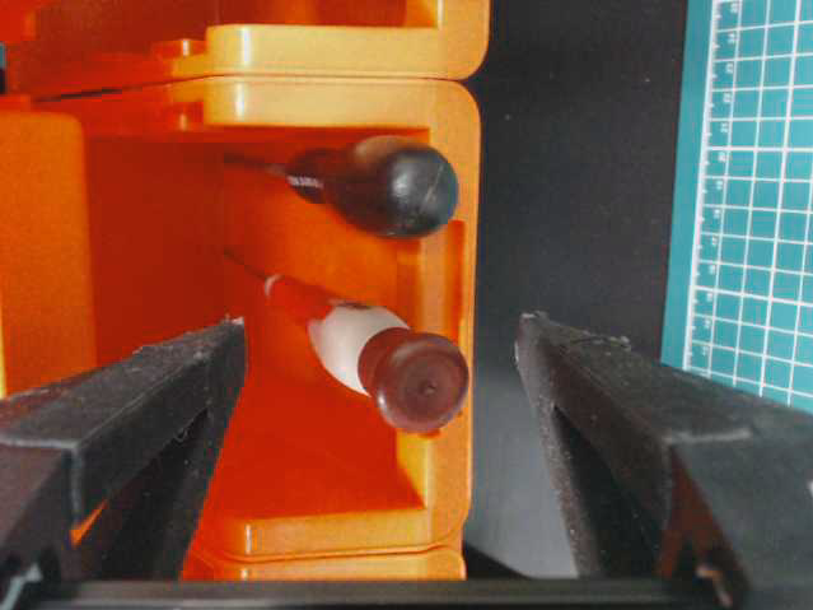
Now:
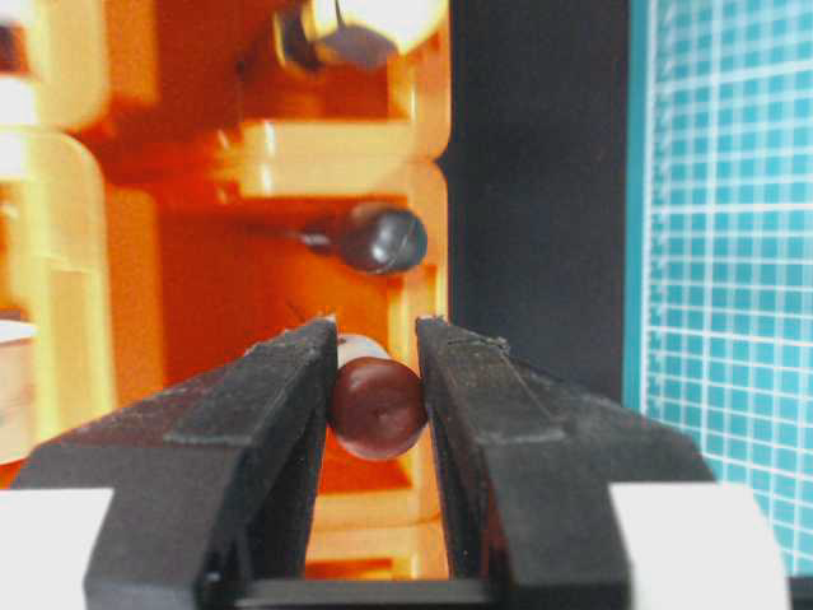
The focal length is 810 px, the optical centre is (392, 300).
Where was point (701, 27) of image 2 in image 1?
out of view
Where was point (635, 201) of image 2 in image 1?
[689, 137]
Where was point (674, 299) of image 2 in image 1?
[731, 259]
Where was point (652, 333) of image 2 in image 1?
[701, 294]
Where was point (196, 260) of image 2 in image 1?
[159, 195]
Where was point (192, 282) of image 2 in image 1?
[155, 221]
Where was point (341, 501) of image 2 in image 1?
[333, 522]
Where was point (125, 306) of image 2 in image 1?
[37, 277]
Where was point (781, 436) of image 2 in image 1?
out of view
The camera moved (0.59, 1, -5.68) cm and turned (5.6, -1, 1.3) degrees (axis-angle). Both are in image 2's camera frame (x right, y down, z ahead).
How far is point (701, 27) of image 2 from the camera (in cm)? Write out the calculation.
In image 1: out of view, so can't triangulate
Depth by eye ~ 32.2 cm
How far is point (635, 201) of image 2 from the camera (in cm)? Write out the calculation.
In image 1: (689, 137)
Lens distortion: small
Corrected for the turn = (689, 137) rotated by (-5.6, 1, -1.3) degrees = (698, 210)
Parallax in x = 698 - 635 = 63 px
Pixels from centre = 698 - 392 = 306 px
Depth = (focal length * move right - pixels from centre * move ahead) / parallax = (810 * 0.59 - 306 * (-5.68)) / 63 = (477.9 - (-1738.08)) / 63 = 2215.98 / 63 = 35.2 cm
